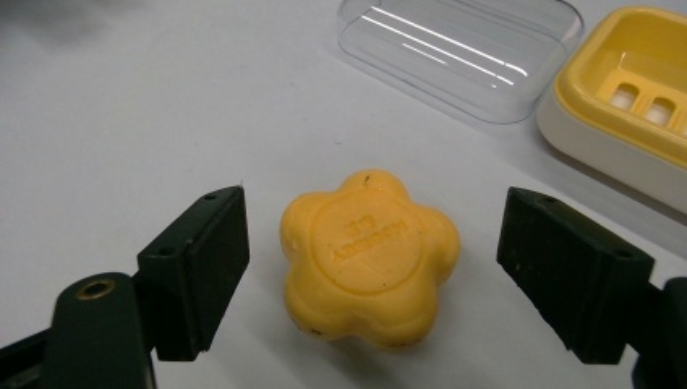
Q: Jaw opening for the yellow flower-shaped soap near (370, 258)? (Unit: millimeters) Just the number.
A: 59
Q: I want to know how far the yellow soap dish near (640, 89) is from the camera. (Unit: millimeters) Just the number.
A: 186
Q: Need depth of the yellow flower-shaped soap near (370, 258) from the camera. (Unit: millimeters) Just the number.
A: 111
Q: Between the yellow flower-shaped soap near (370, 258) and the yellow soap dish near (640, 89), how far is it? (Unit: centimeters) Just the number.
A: 18.3
